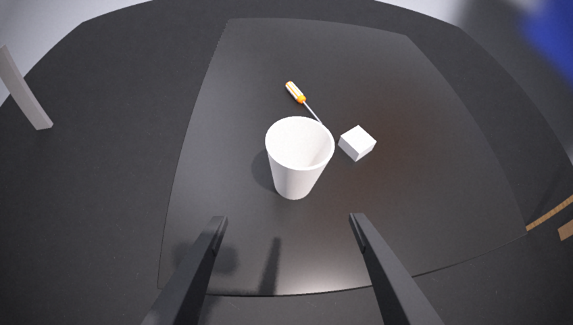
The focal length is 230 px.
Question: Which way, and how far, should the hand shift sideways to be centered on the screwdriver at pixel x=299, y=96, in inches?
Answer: 1.0 in right

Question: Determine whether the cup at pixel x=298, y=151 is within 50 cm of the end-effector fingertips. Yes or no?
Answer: yes

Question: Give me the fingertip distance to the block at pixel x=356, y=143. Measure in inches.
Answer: roughly 10.6 in

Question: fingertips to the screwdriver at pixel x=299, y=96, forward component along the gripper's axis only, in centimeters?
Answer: roughly 34.2 cm

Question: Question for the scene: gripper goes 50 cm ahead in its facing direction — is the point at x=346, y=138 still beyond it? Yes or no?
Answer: no

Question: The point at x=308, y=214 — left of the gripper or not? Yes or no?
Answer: no

